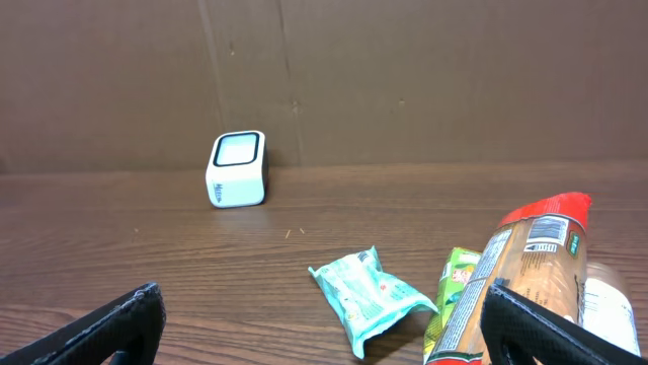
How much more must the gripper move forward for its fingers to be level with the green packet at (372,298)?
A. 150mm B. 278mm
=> A.
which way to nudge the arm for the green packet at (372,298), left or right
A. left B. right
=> B.
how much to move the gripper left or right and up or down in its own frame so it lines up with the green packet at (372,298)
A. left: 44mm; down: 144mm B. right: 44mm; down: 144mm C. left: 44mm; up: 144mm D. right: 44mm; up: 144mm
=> B.
